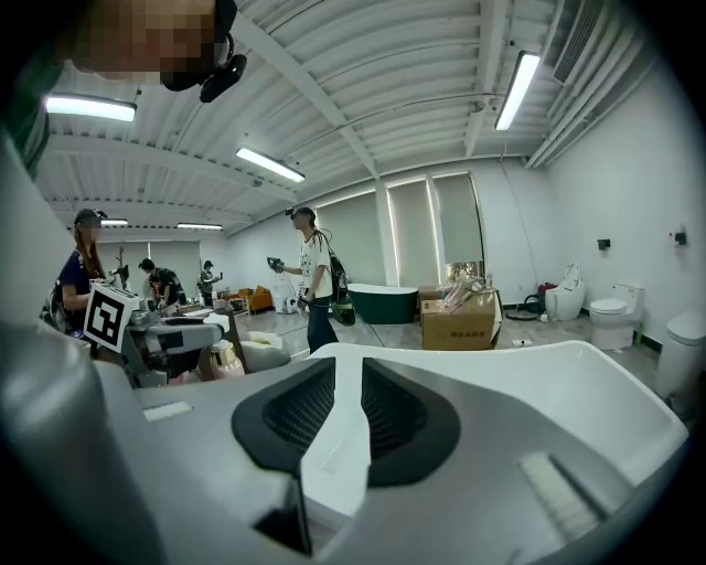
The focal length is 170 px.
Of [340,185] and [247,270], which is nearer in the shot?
[340,185]

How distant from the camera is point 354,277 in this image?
136.85 inches

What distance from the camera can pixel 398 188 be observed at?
2.92 meters

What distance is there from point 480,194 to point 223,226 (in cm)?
662.1

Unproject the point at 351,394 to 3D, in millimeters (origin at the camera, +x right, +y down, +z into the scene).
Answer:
(18, 644, 788)

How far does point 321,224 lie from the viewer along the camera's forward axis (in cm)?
370.8

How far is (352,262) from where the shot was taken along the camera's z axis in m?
3.46

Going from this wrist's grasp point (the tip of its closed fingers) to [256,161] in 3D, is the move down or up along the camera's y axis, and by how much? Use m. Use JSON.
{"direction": "up", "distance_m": 1.505}

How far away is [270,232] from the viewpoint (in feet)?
13.81

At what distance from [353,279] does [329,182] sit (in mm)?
2088

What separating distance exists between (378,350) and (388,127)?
2619 mm

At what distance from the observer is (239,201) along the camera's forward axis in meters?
3.28

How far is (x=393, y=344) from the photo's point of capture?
6.317 feet

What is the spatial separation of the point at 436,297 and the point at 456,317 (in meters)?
0.72

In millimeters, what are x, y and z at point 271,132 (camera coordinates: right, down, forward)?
(-971, -1817, 1637)

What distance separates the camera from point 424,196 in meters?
2.74

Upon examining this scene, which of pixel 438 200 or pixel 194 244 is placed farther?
pixel 194 244

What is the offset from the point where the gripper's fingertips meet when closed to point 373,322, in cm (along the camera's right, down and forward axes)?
(42.7, 73.8, 258.1)

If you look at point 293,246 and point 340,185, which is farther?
point 293,246

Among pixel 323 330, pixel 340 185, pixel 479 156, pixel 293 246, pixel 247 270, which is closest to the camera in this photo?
pixel 323 330

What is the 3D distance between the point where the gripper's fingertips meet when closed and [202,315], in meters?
1.73

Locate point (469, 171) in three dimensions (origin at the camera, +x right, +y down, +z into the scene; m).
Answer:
(2.161, -1.844, 2.301)

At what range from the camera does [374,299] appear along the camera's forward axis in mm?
2597

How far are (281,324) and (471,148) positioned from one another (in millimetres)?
4484

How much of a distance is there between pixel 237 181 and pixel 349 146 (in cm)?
186.4

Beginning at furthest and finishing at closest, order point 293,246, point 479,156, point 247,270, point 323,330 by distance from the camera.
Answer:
point 247,270 → point 293,246 → point 479,156 → point 323,330

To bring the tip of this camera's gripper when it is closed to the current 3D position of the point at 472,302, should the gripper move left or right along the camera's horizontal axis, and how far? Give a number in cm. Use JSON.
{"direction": "right", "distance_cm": 122.5}
